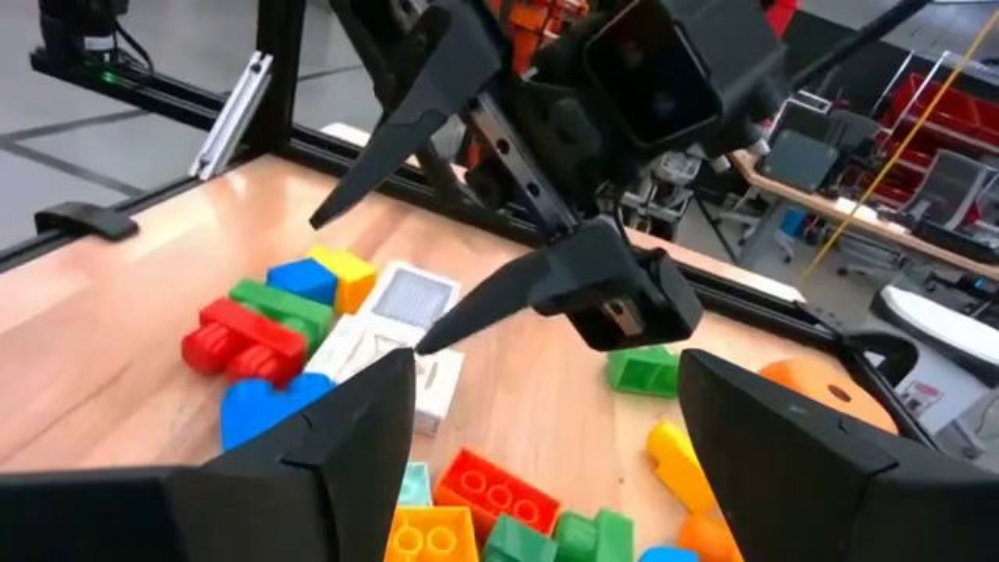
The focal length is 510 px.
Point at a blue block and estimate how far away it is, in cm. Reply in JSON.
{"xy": [300, 278], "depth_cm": 35.8}
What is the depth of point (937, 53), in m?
3.972
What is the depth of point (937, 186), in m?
3.432
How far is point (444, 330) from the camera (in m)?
0.156
